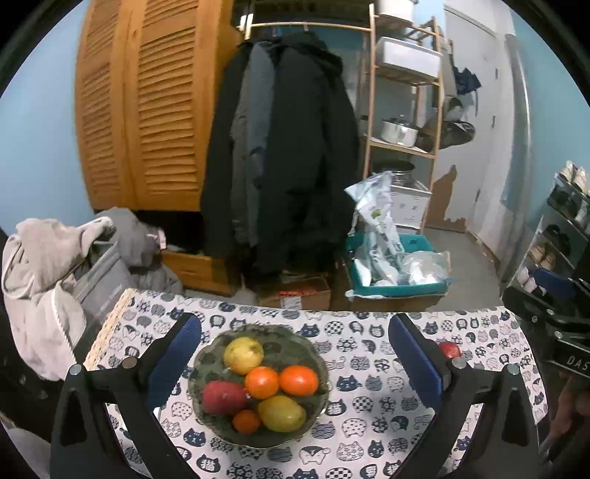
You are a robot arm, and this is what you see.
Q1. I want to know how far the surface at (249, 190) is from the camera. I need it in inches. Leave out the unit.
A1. 23.6

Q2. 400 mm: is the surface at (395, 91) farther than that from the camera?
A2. Yes

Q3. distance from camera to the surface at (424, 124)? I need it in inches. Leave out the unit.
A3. 30.6

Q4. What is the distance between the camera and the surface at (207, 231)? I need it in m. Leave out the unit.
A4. 0.695

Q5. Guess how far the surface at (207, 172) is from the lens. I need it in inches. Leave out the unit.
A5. 24.1

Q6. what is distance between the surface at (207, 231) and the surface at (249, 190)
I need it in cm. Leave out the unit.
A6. 21.2

